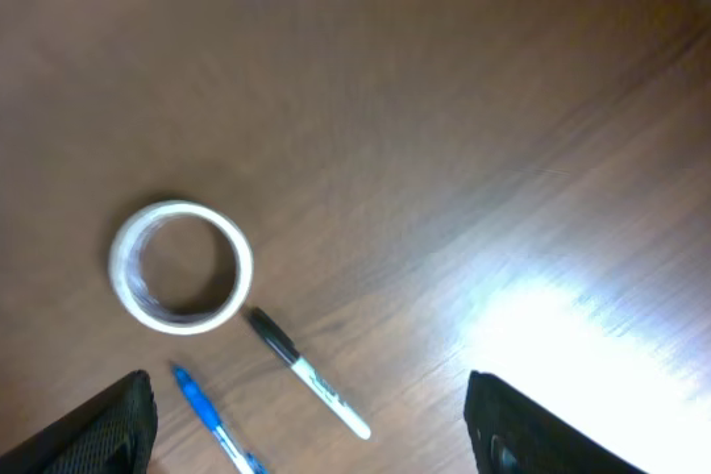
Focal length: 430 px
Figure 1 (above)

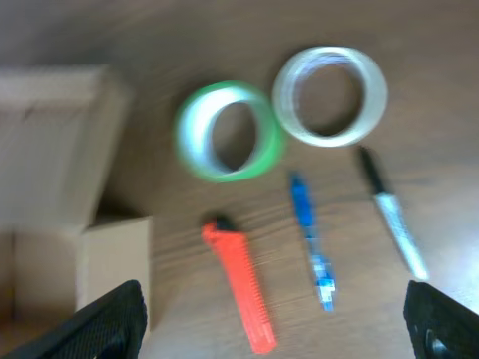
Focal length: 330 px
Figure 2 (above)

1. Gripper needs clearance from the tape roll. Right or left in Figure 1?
right
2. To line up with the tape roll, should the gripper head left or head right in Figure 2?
right
